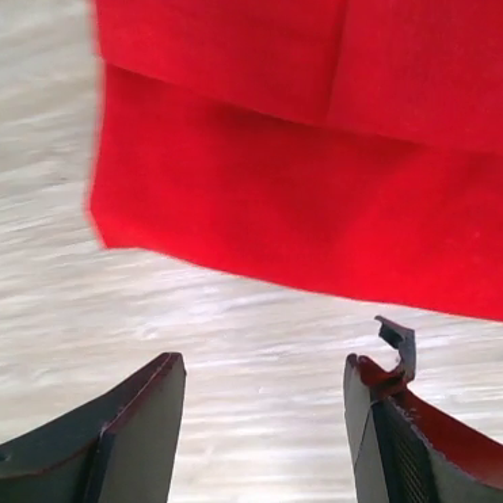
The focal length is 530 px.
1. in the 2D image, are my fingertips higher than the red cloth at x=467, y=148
No.
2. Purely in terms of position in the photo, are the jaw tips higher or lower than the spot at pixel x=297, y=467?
Higher.
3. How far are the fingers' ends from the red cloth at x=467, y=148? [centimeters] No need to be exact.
Approx. 10 centimeters.
